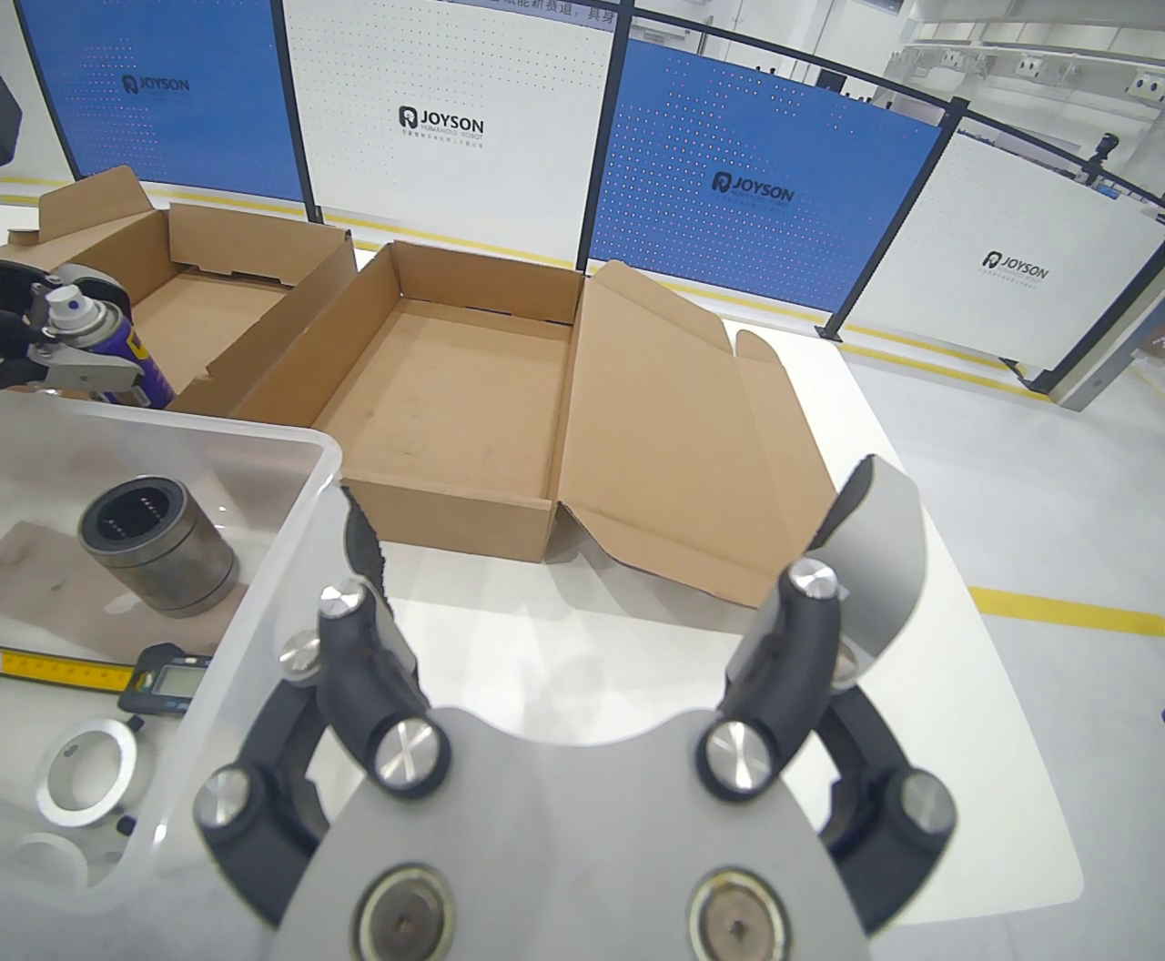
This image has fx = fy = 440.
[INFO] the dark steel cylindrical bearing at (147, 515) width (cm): 5.1
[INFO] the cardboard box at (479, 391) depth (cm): 41.6
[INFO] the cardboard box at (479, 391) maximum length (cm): 48.5
